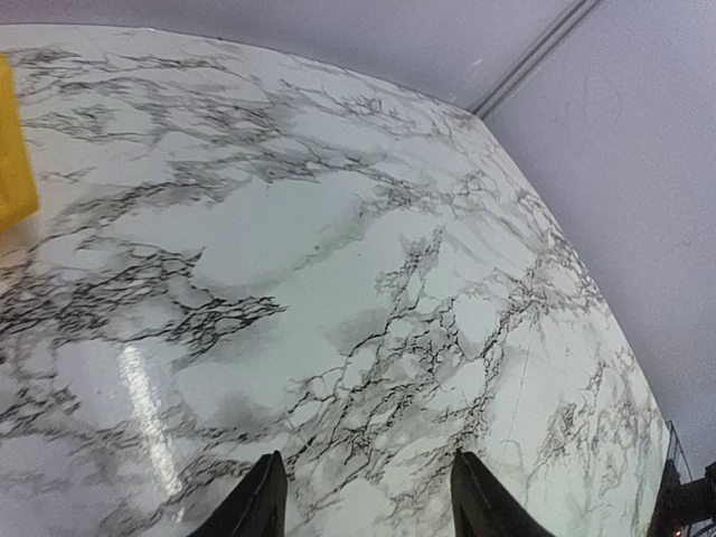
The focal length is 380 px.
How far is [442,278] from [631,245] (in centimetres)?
47.0

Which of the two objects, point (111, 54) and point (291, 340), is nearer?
point (291, 340)

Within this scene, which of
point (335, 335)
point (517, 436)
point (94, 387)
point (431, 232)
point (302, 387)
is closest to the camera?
point (94, 387)

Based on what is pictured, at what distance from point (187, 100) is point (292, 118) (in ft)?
0.32

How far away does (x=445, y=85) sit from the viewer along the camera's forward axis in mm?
620

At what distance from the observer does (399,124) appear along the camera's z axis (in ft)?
1.44

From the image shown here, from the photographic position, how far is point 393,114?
0.44 m

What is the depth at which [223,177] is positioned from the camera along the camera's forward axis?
0.777ft

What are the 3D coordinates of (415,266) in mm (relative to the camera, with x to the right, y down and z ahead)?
(40, -7, 297)

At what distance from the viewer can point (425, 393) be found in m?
0.23

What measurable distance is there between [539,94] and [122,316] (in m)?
0.76

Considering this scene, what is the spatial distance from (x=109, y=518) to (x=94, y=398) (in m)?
0.05

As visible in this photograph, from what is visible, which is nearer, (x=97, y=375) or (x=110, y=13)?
(x=97, y=375)

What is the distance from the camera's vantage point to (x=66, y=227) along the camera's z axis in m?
0.16

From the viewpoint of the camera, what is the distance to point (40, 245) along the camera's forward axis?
0.14 m

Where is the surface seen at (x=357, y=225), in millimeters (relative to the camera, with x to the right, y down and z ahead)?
(-6, -38, 286)

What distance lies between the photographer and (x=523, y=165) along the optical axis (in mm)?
672
